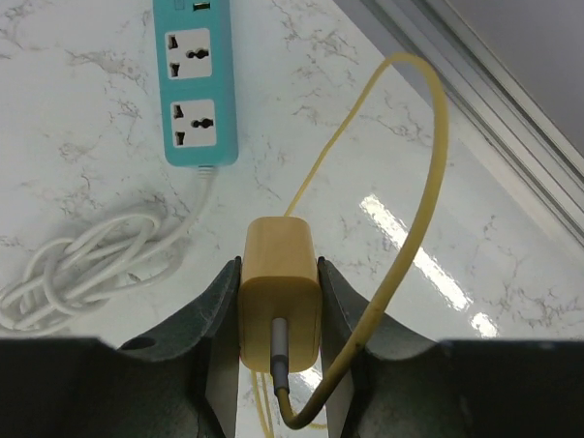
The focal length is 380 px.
estimated depth of the spot at 69,273 ... 31.0 cm.
the spot at 49,231 camera depth ... 33.5 cm.
real distance the spot at 183,281 to the spot at 107,208 ... 9.2 cm.
the spot at 183,281 distance to camera ... 32.8 cm.
real distance the spot at 69,273 to the spot at 6,125 ... 14.5 cm.
the spot at 49,231–the spot at 384,148 distance ... 30.1 cm.
